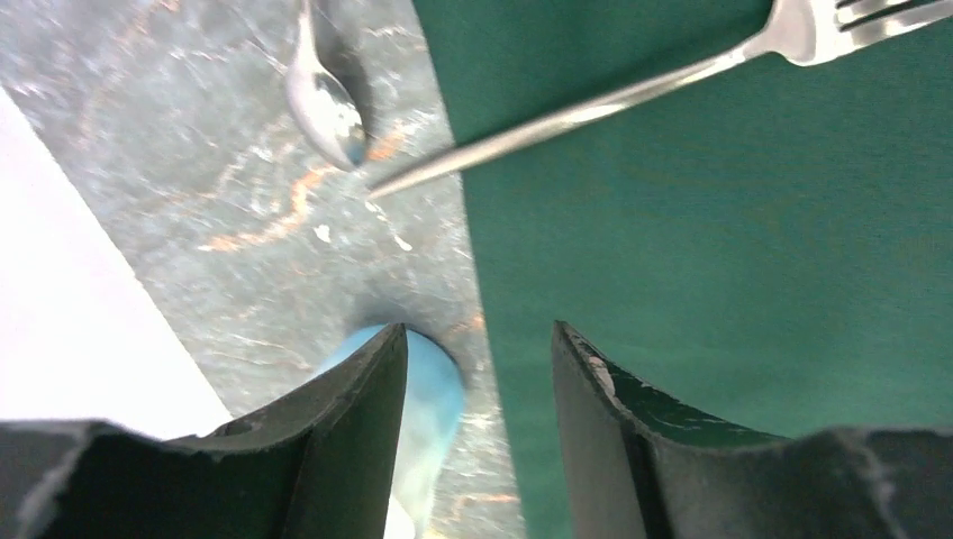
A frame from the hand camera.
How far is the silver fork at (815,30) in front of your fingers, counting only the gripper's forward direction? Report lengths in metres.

0.055 metres

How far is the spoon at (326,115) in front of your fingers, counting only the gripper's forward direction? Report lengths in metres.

0.097 metres

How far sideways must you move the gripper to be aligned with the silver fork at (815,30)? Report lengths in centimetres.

9.4 centimetres to the right

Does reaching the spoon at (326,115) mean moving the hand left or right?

left

